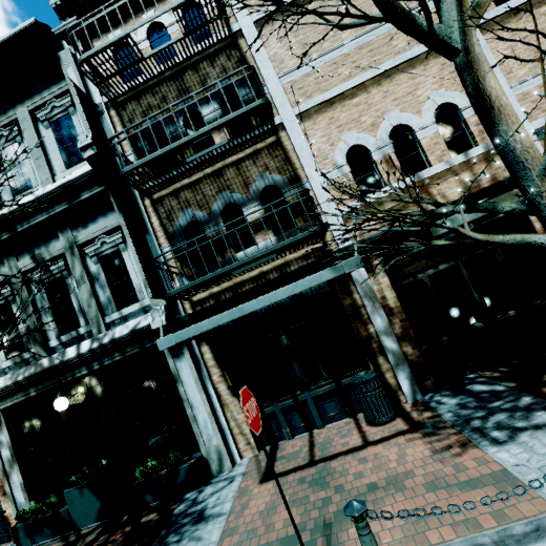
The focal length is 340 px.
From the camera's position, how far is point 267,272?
7.54 m

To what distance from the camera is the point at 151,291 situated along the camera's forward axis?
21.7ft

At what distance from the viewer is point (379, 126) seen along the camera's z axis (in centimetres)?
767

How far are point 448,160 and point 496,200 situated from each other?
11.2ft

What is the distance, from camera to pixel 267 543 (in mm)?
4048

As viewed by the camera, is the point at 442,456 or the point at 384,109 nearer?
the point at 442,456

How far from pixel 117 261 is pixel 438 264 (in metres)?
7.23

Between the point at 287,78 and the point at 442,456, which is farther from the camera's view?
the point at 287,78

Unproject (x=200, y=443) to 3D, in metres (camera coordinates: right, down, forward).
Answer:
(-1.57, 3.63, 6.83)

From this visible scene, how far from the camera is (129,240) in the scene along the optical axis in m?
7.46

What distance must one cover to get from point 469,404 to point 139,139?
8.86 metres

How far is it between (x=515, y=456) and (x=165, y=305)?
6.23 meters

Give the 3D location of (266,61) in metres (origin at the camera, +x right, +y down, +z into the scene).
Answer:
(-0.20, -4.75, 7.91)

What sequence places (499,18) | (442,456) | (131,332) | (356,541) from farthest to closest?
(499,18) > (131,332) > (442,456) > (356,541)

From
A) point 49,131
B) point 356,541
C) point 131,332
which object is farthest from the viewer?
point 49,131

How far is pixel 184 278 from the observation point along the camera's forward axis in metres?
7.62

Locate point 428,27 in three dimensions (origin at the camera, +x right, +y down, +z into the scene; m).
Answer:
(1.47, -2.33, 3.48)

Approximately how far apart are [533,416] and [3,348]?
27.0 feet

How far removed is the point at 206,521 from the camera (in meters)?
5.04

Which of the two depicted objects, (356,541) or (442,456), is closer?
(356,541)

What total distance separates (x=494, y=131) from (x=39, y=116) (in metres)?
9.66

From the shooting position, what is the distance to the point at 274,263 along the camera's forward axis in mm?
7553

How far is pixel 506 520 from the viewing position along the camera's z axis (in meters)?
3.20
